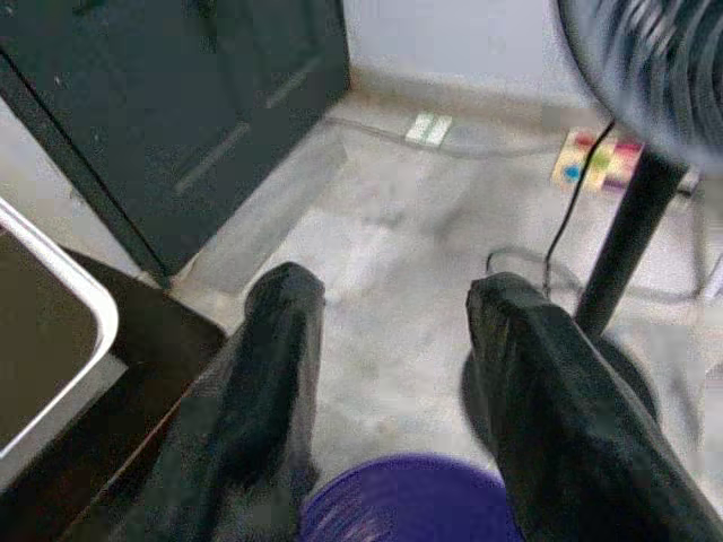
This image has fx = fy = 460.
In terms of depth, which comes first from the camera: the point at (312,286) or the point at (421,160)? The point at (312,286).
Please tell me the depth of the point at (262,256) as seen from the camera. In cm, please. 95.5 cm.
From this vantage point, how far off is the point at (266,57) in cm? 96.6 cm.
